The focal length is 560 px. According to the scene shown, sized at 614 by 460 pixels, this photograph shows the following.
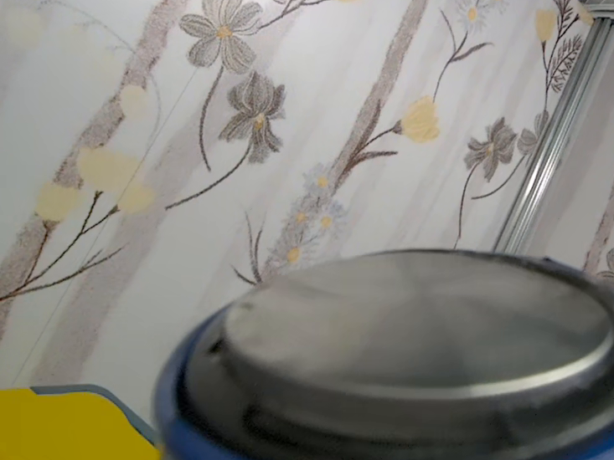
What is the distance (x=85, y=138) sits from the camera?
640 mm

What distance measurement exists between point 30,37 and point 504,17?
68.4 centimetres

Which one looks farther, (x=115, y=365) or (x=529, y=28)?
(x=529, y=28)

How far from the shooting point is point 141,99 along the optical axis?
0.655 m

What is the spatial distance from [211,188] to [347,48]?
249 mm

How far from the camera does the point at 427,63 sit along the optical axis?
83.2 centimetres

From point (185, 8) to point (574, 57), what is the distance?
2.430ft

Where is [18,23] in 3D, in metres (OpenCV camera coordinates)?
(-0.263, -0.186, 0.578)

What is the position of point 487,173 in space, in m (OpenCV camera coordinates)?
(0.322, -0.091, 0.953)

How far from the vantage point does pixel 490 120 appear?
3.033 feet

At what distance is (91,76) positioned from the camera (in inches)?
24.56

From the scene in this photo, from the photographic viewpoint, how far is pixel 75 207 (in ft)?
2.147

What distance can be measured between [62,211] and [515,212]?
0.710 metres

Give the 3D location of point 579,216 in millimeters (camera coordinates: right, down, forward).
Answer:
(474, -17, 913)

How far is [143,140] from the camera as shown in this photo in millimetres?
669

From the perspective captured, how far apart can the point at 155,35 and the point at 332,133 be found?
10.12 inches

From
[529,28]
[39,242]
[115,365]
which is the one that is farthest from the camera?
[529,28]

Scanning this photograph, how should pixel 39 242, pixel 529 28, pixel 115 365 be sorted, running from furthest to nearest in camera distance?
pixel 529 28, pixel 115 365, pixel 39 242

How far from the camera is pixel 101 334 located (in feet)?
2.316

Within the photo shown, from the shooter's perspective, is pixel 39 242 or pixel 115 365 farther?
pixel 115 365

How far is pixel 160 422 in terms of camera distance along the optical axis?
78 millimetres

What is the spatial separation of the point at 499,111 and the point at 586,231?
0.244m
